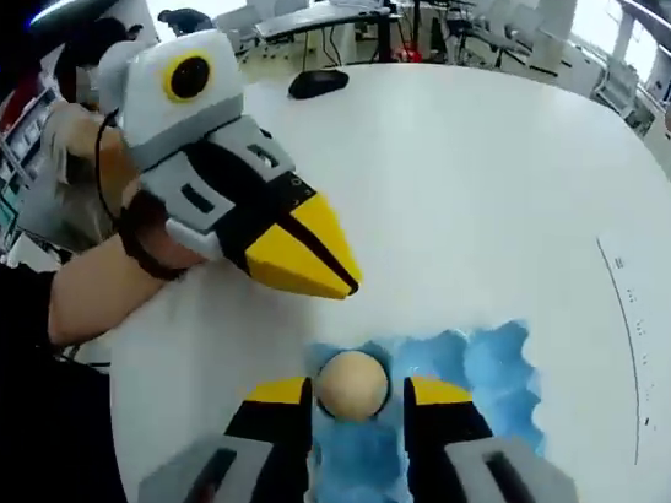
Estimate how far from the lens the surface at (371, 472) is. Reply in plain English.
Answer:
It's about 110 millimetres away.
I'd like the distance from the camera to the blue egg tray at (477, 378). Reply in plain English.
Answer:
Looks like 129 millimetres.
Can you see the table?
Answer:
Yes
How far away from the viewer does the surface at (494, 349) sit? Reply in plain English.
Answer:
Its depth is about 143 millimetres.
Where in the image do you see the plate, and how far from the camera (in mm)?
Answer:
I'd need a view that shows the plate, and this one doesn't.
